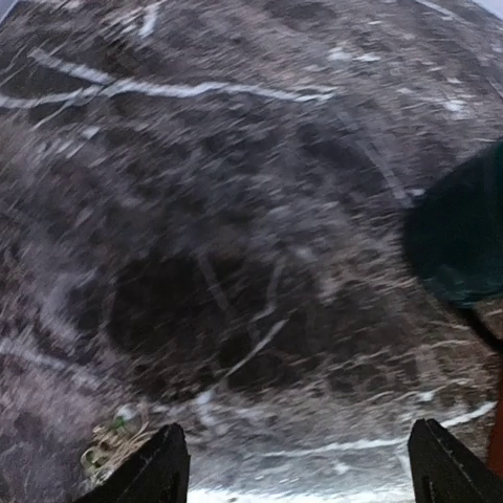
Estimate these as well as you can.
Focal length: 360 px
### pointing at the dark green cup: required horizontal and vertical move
91 millimeters to the right, 34 millimeters up.

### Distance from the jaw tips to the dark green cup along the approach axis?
80 millimeters.

